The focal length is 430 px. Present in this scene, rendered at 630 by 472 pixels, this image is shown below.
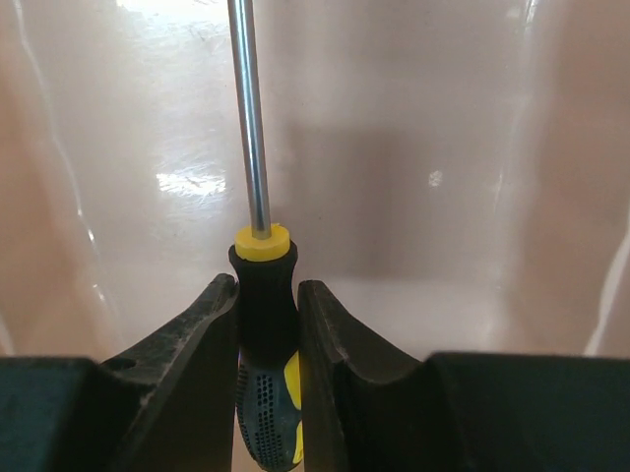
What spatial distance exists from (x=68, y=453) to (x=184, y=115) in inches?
5.35

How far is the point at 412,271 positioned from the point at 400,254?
0.010 m

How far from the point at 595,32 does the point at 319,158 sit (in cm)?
9.0

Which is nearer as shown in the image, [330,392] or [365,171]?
[330,392]

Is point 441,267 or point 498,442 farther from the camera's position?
point 441,267

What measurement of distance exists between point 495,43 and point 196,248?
0.424ft

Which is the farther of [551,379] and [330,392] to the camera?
[330,392]

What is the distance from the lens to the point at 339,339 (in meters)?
0.089

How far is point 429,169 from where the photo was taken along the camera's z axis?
6.15 inches

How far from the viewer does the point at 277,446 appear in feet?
0.455

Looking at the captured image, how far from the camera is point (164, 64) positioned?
139 mm

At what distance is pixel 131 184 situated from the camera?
0.159 m

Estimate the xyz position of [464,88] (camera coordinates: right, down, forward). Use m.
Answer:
(0.049, -0.049, 0.144)

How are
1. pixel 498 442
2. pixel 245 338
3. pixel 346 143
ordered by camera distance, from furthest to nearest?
pixel 346 143 > pixel 245 338 > pixel 498 442

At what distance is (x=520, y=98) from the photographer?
0.476 ft

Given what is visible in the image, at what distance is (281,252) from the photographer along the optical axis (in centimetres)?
12.3

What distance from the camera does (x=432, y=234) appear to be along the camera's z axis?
169mm

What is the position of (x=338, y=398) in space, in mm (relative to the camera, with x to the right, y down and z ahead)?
(4, 28, 73)

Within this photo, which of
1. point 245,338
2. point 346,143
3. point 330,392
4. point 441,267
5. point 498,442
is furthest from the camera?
point 441,267

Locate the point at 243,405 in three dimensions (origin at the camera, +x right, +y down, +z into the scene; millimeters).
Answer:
(-23, 54, 134)

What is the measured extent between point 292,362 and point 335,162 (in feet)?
0.229

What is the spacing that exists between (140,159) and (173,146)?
0.015 metres

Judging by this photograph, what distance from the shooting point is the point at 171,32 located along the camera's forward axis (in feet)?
0.442
